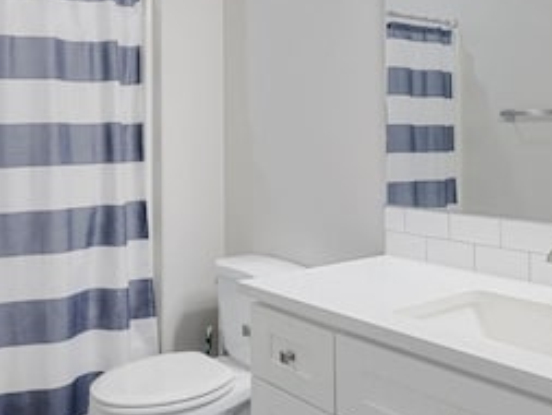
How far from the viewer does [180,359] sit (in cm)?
220

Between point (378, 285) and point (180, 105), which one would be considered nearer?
point (378, 285)

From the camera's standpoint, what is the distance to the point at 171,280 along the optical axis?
2.57 meters

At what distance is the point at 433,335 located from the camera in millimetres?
1245

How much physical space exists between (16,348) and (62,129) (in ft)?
2.57

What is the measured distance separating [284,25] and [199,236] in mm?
902

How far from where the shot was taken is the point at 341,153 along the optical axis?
83.3 inches

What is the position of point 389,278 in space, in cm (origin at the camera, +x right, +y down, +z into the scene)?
(28, 18, 171)

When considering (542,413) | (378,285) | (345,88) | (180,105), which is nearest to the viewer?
(542,413)

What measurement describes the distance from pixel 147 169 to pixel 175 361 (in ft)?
2.46

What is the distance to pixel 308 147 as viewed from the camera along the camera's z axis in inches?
88.0

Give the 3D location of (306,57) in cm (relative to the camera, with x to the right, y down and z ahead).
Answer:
(10, -52, 221)

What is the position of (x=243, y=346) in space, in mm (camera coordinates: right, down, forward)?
(-121, 478, 2320)

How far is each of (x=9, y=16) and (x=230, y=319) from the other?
4.32 ft

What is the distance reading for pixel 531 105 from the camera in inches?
65.3

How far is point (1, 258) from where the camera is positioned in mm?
2205

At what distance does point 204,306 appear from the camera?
8.77 ft

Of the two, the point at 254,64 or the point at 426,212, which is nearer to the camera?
the point at 426,212

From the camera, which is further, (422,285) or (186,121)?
(186,121)

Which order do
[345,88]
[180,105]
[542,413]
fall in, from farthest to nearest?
[180,105] > [345,88] > [542,413]

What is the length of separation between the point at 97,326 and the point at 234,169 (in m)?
0.80

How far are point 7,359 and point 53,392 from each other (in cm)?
21

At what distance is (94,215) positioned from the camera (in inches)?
94.6
